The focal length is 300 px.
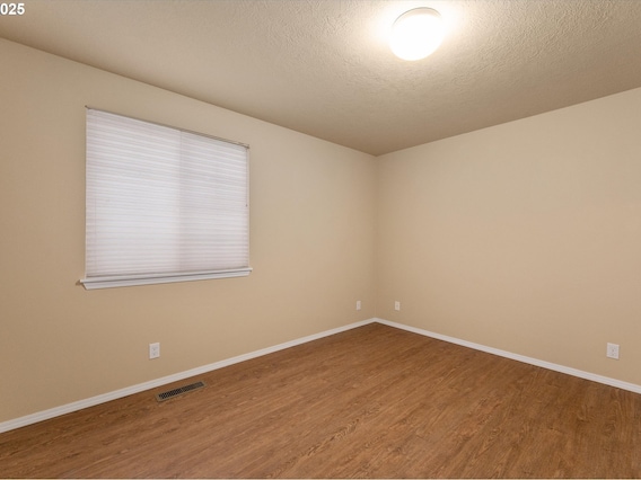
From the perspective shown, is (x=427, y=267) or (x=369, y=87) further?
(x=427, y=267)

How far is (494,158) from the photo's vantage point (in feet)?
10.7

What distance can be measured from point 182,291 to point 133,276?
0.42 metres

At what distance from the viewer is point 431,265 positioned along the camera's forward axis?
12.7 feet

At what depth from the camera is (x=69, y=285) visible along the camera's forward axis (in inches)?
88.4

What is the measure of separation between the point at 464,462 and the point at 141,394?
7.93 ft

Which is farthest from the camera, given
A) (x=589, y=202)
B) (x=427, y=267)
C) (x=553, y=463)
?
(x=427, y=267)

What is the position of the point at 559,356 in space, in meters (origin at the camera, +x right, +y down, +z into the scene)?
(2.34, 1.14, 2.79)

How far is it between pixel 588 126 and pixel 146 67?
3.80 m

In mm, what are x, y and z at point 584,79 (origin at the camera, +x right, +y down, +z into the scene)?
(2089, -1273, 2241)

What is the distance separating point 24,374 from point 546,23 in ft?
13.1

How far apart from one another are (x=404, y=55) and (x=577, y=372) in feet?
10.4

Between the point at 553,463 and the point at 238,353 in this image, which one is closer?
the point at 553,463

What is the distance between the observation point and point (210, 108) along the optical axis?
2.92 m

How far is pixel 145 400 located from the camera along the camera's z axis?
7.86 ft

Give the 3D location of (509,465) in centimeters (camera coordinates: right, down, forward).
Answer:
(108, 128, 163)

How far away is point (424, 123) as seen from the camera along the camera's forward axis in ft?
10.6

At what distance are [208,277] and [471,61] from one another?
283cm

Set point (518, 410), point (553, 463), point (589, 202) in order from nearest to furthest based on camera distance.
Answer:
point (553, 463)
point (518, 410)
point (589, 202)

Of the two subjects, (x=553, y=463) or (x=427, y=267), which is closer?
(x=553, y=463)

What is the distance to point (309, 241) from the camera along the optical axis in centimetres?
376

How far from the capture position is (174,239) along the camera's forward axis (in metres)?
2.70

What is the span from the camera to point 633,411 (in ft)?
6.89
